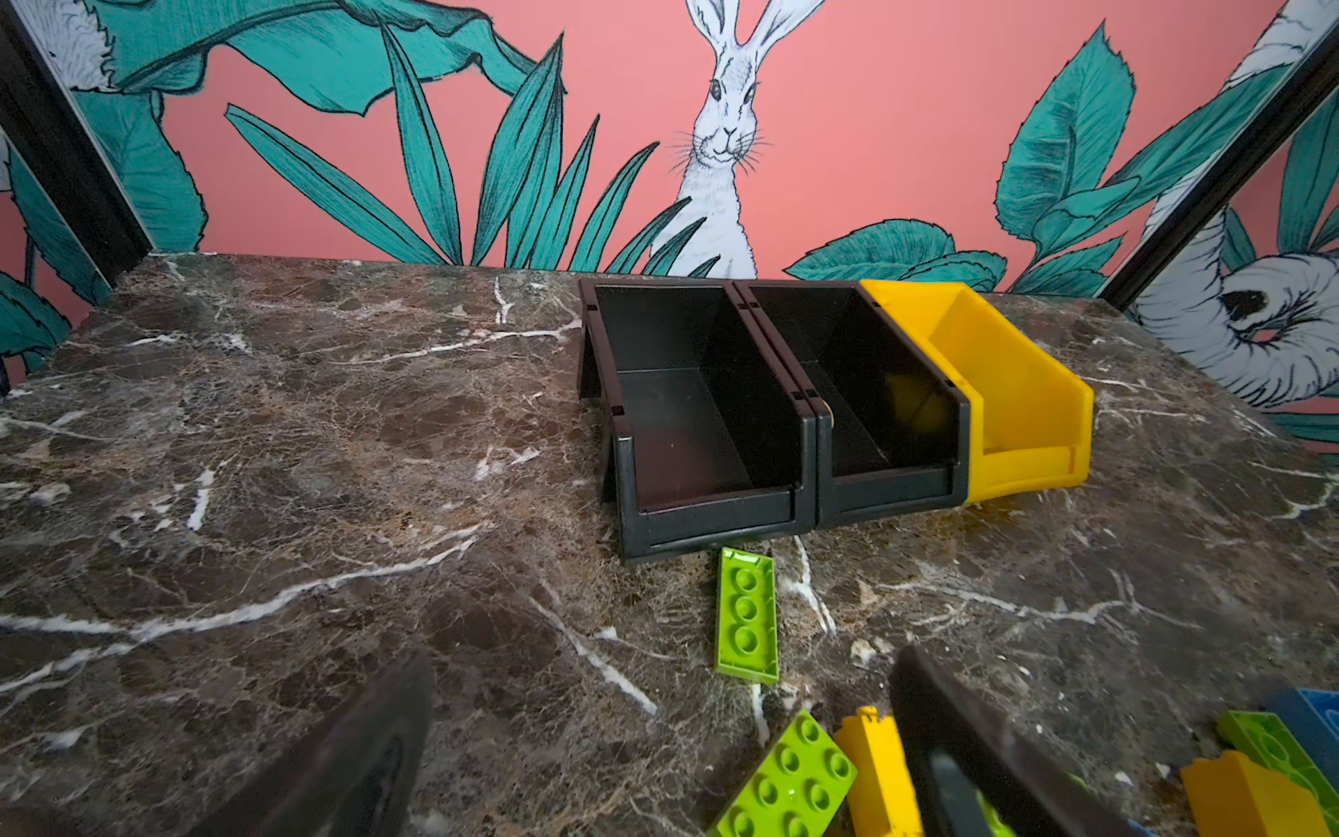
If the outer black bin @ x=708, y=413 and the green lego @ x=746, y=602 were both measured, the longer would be the outer black bin.
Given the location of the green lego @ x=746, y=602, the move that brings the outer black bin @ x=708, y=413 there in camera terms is 1 centimeter to the right, 10 centimeters down and 11 centimeters back.
